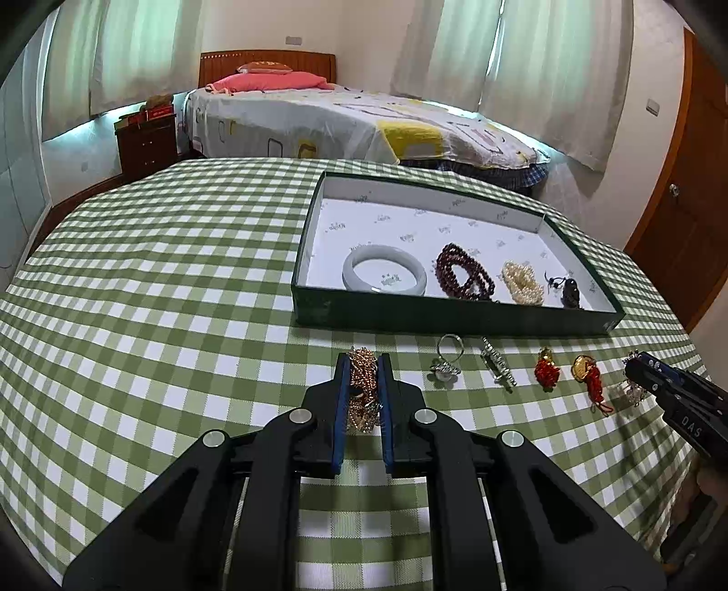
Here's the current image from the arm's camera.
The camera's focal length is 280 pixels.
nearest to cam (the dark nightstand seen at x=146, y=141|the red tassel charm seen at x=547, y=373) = the red tassel charm
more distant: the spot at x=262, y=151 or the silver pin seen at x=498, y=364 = the spot at x=262, y=151
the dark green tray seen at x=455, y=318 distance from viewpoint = 18.3 centimeters
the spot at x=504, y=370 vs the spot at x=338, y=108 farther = the spot at x=338, y=108
